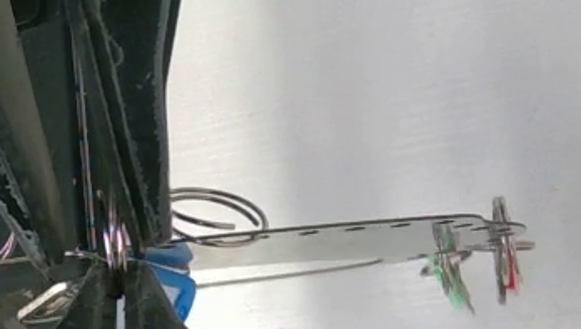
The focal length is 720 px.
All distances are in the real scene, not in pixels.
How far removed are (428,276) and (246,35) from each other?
0.152 meters

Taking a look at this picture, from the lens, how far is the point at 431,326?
34.7 centimetres

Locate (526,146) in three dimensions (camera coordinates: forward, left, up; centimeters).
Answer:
(35.1, -10.1, 0.8)

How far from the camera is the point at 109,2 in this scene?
0.333 ft

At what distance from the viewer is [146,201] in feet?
0.414

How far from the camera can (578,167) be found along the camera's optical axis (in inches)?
13.61

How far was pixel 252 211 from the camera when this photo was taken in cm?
37.4

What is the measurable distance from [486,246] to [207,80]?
0.160 meters

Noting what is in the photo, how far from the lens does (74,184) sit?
13.0cm

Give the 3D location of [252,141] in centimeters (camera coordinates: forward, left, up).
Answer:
(38.0, 2.1, 1.2)

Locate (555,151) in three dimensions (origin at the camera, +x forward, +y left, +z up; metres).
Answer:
(0.349, -0.112, 0.005)

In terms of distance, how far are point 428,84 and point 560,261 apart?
9.7 centimetres

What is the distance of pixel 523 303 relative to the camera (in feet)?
1.120

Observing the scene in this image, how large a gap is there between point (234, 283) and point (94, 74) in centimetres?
27.3

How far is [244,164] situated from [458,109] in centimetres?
10.4

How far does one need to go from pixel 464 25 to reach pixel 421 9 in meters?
0.022

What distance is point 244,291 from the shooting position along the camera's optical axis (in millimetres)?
369

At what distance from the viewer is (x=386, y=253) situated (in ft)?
1.171
